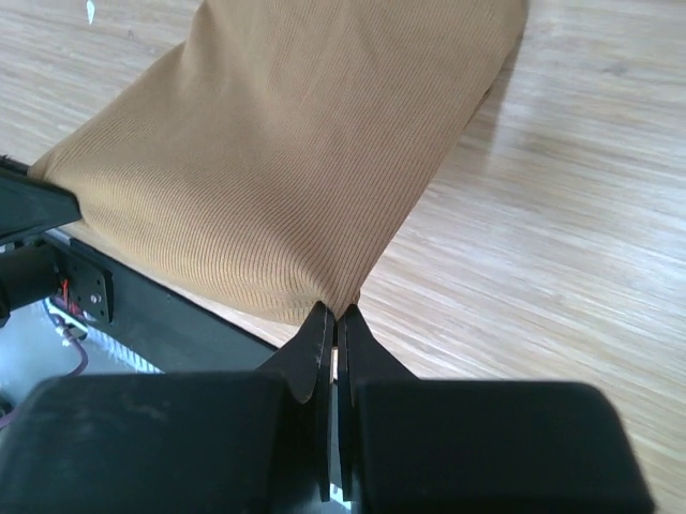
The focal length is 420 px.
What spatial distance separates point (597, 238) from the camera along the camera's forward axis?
0.209 m

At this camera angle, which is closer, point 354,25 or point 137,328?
point 354,25

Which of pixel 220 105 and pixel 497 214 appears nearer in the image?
pixel 220 105

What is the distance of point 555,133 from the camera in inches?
7.94

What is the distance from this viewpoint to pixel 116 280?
43.9 centimetres

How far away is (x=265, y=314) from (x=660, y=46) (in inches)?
7.67

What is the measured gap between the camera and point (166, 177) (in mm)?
169

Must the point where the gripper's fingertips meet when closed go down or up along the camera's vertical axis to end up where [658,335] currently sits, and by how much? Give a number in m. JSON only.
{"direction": "down", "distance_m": 0.022}

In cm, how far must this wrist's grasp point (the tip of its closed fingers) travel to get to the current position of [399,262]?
12.6

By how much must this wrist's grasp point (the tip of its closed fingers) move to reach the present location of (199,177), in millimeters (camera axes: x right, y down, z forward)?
(-55, -50, 18)

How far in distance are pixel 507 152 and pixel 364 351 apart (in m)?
0.164

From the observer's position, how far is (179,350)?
42.1 centimetres

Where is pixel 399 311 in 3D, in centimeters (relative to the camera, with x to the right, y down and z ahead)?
(3.7, 3.7, 28.1)

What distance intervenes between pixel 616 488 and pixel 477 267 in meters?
0.223

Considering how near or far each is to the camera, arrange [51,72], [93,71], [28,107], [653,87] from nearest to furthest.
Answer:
[653,87]
[93,71]
[51,72]
[28,107]

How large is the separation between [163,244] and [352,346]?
103 millimetres

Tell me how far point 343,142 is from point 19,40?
39.2cm

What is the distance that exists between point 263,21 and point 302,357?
0.206m

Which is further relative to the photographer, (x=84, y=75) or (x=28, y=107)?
(x=28, y=107)

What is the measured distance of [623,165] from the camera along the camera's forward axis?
19.3 cm

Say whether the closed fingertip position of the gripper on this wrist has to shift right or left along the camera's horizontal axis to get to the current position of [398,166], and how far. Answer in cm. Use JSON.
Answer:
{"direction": "right", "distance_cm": 2.4}

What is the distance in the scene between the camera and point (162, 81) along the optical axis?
0.212 m

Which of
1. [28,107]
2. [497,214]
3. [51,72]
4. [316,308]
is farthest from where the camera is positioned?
[28,107]

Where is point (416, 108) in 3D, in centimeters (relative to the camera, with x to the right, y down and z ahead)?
(3.1, -6.4, 18.2)

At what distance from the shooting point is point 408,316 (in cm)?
27.9

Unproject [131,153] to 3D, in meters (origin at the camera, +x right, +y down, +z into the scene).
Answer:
(-0.093, -0.045, 0.181)

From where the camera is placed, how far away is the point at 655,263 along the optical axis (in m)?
0.200
